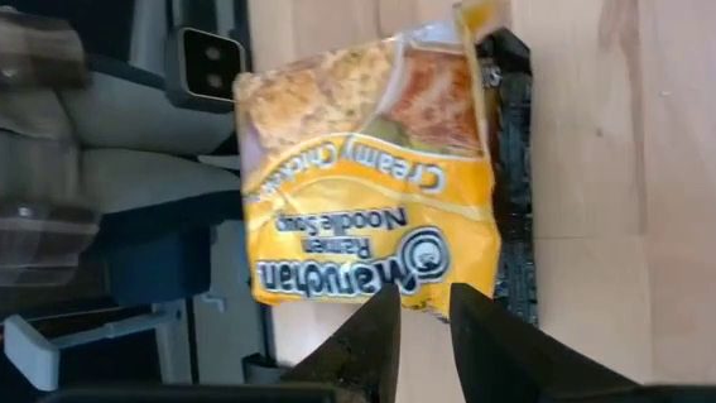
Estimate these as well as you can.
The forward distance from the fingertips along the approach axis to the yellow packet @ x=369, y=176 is 1.9in.
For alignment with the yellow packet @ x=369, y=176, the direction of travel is left.
